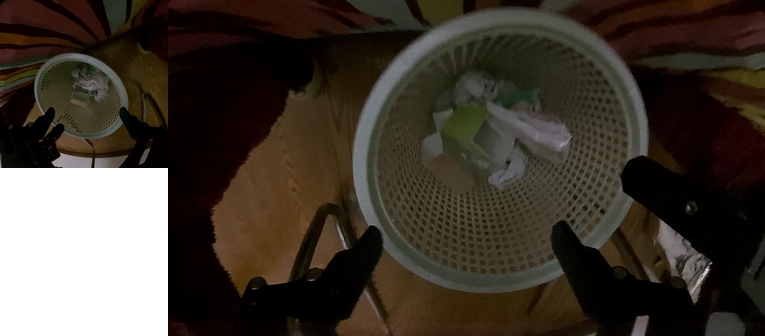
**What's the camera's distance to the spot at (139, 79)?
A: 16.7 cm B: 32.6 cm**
B

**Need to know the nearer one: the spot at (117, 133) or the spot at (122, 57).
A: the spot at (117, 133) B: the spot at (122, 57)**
B

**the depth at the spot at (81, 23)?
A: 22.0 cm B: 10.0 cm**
B

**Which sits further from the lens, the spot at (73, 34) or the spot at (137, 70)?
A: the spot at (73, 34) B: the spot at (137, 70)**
B

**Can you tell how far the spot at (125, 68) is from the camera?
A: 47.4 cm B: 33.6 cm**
B

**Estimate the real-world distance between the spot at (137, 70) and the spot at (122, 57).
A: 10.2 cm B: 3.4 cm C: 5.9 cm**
A

